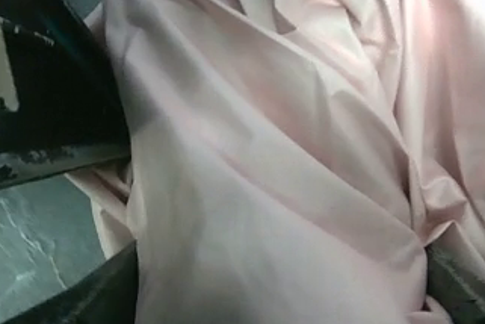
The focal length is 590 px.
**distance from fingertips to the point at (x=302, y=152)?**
About 0.042 m straight-line.

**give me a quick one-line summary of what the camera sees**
A close-up of loosely draped pale pink fabric, with a worn dark object at the upper left and a grey-green surface showing at the lower left.

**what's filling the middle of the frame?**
pale pink fabric with folds

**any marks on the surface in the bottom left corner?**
Yes, it has thin, pale, irregular streaks on grey-green.

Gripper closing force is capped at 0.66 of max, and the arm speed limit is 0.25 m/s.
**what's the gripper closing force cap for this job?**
The closing force is capped at 0.66 of max.

